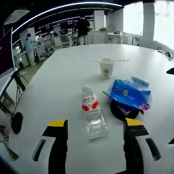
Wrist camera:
Input: The surface at (148, 38) and the bottle at (91, 114): which one is nearer to the camera?
Output: Going with the bottle at (91, 114).
Input: Depth reading at the pack at (129, 95) (cm)?
Output: The camera is 20.7 centimetres from the pack at (129, 95).
Input: checking depth order, the cup at (107, 67) or the surface at (103, 40) nearer the camera?
Output: It looks like the cup at (107, 67) is nearer.
Input: If you measured from the camera, would the surface at (79, 52) or the surface at (108, 121) be closer?
Output: the surface at (108, 121)
Input: For this image, is the camera closer to the surface at (37, 102) or not, when compared with the surface at (130, 49)?
Output: yes
Input: What distance is the surface at (74, 110) from the camera at (cm)?
Output: Approximately 25.3 centimetres.
Input: Estimate the true distance between the cup at (107, 67) and the pack at (129, 95). Give it in cm.
Output: ~15.8 centimetres
Input: Next, the distance between the surface at (74, 110) and the bottle at (91, 114). Give it in cm.
Output: Straight line: 9.0 centimetres.
